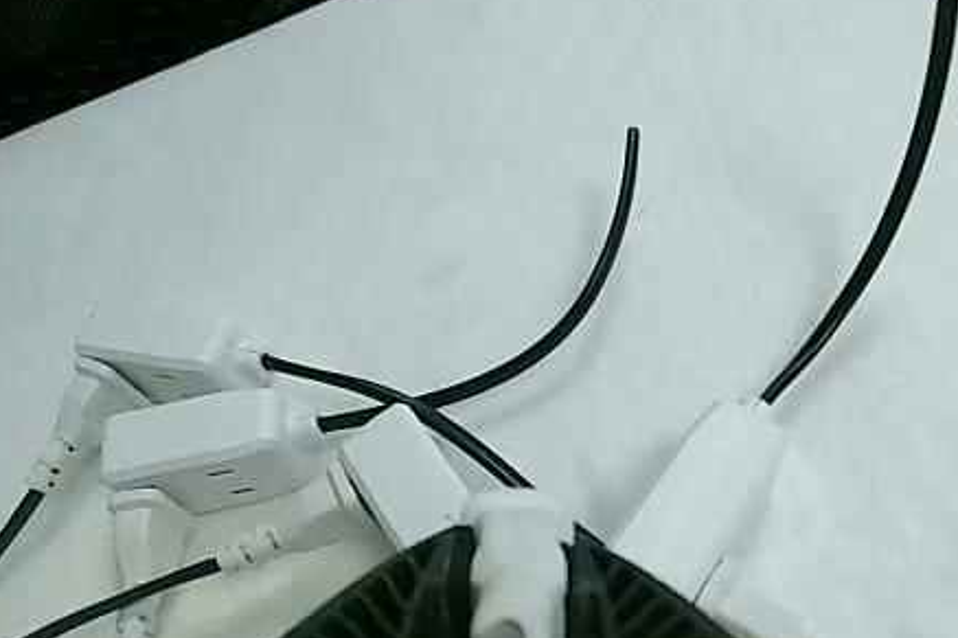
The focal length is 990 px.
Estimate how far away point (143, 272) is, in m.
0.33
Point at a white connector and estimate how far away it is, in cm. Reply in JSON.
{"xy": [222, 450], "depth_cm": 24.4}
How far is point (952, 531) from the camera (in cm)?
21.6
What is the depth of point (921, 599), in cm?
21.0
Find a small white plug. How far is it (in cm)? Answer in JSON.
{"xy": [525, 604], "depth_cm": 12.6}
